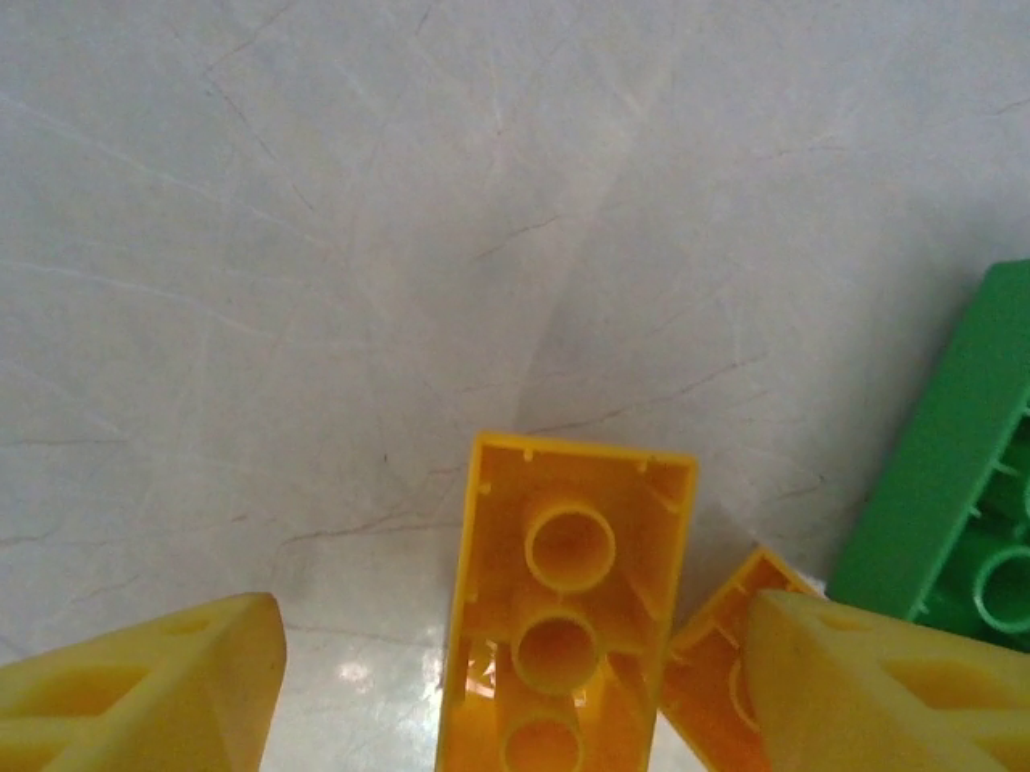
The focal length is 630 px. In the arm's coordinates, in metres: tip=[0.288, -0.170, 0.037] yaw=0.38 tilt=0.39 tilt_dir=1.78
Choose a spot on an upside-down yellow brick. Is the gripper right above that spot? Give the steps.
Upside-down yellow brick: at (564, 611)
Where the gripper would land: (511, 627)
Error right in the image ~ 0.007 m
Error up in the image ~ 0.002 m
Image right, in the arm's axes = (cos(yaw), sin(yaw)) = (cos(0.38), sin(0.38)) = (0.929, 0.371)
Image up, in the arm's axes = (-sin(yaw), cos(yaw)) = (-0.371, 0.929)
Move = error right * image right + error up * image up = 0.007 * (0.929, 0.371) + 0.002 * (-0.371, 0.929) = (0.006, 0.004) m
New position = tip + move = (0.288, -0.170) + (0.006, 0.004) = (0.294, -0.166) m
Length of the move = sqrt(0.006**2 + 0.004**2) = 0.007 m
Lined up (within 0.02 m)? 0.007 < 0.02, so yes
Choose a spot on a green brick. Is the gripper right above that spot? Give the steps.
Green brick: at (966, 499)
Where the gripper would land: (511, 627)
Error right in the image ~ 0.065 m
Error up in the image ~ 0.018 m
Image right, in the arm's axes = (cos(yaw), sin(yaw)) = (cos(0.38), sin(0.38)) = (0.929, 0.371)
Image up, in the arm's axes = (-sin(yaw), cos(yaw)) = (-0.371, 0.929)
Move = error right * image right + error up * image up = 0.065 * (0.929, 0.371) + 0.018 * (-0.371, 0.929) = (0.054, 0.041) m
New position = tip + move = (0.288, -0.170) + (0.054, 0.041) = (0.342, -0.129) m
Length of the move = sqrt(0.054**2 + 0.041**2) = 0.068 m
Lined up (within 0.02 m)? 0.068 >= 0.02, so no
